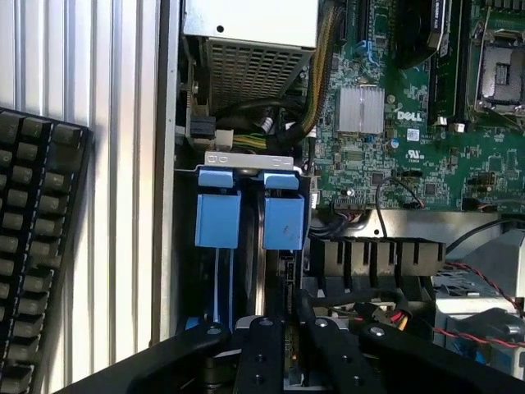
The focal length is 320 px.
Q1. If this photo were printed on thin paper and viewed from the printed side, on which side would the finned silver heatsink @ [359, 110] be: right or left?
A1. Right

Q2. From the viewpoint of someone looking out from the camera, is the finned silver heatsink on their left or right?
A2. Right

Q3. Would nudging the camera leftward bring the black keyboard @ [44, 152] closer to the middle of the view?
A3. Yes

